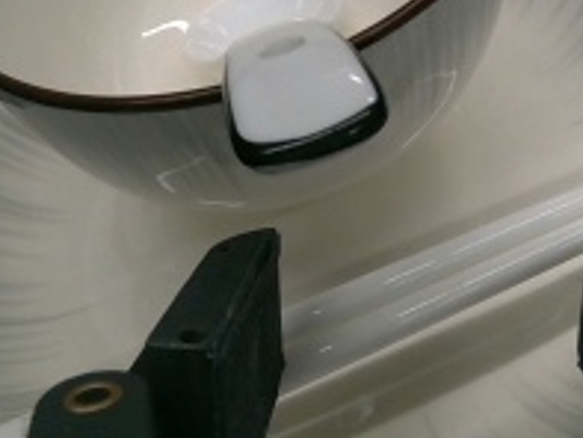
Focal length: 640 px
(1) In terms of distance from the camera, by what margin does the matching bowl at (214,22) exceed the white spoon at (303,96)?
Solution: That's about 9.8 cm.
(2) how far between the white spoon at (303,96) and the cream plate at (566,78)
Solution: Around 11.5 cm.
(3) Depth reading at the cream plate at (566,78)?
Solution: Depth: 16.2 cm.
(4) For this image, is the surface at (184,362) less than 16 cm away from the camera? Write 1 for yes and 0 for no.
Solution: 1
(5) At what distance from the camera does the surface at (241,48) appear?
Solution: It's roughly 9.1 cm from the lens.
